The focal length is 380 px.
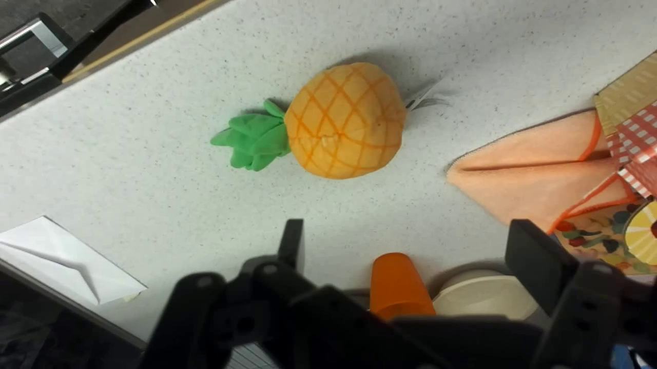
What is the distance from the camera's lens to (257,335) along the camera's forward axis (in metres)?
0.117

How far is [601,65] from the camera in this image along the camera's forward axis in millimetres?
322

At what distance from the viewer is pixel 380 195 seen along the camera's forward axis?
41.6 cm

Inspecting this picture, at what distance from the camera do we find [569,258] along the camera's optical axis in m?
0.126

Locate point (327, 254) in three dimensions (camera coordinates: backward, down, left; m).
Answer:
(-0.485, 0.088, 0.005)

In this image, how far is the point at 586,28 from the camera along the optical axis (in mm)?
300

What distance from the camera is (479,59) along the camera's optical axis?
31.5 centimetres

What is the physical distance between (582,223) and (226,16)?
0.426 m

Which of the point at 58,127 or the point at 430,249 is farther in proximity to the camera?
the point at 430,249

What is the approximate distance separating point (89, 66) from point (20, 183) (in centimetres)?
16.5

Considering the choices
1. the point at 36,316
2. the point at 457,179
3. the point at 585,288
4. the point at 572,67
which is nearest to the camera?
the point at 585,288

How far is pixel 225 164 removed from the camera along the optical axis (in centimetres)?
37.9

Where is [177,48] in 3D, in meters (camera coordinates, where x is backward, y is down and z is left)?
(-0.300, -0.109, 0.122)

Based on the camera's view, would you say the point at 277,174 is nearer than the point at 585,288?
No

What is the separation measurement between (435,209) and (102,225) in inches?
15.06

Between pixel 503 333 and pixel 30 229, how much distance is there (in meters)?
0.512

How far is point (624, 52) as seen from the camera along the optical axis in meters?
0.314

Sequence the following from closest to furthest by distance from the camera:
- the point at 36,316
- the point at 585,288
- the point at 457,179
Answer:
the point at 585,288 → the point at 457,179 → the point at 36,316

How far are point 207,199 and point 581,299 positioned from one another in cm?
37.2

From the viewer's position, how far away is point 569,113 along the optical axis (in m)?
0.354

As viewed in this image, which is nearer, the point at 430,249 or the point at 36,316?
the point at 430,249

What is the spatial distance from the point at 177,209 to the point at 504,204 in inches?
13.98

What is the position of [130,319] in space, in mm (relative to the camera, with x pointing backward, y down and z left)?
(-572, 203, 304)
